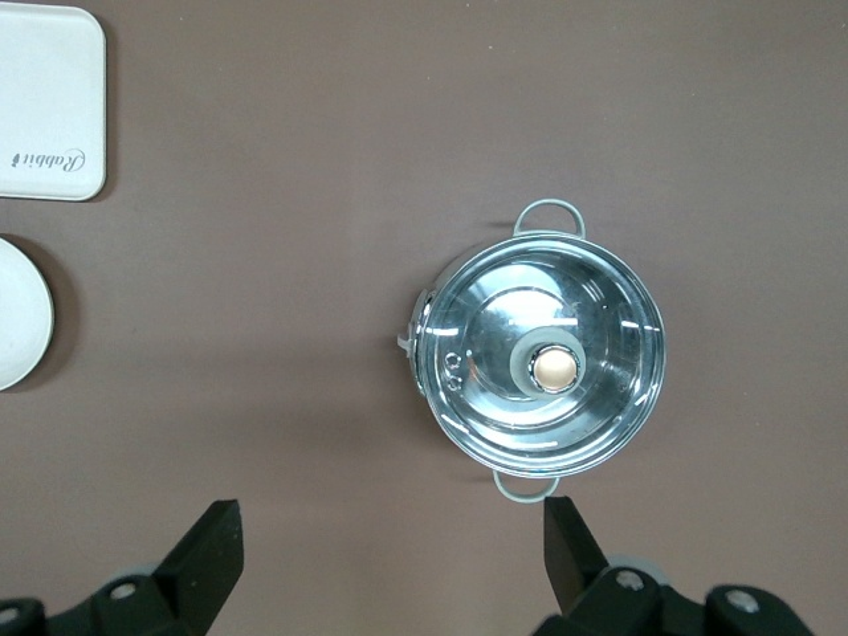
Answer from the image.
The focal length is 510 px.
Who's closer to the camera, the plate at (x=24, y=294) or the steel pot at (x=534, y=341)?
steel pot
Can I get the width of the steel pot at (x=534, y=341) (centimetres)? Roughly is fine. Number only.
24
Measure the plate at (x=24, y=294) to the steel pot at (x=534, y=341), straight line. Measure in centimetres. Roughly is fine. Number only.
61
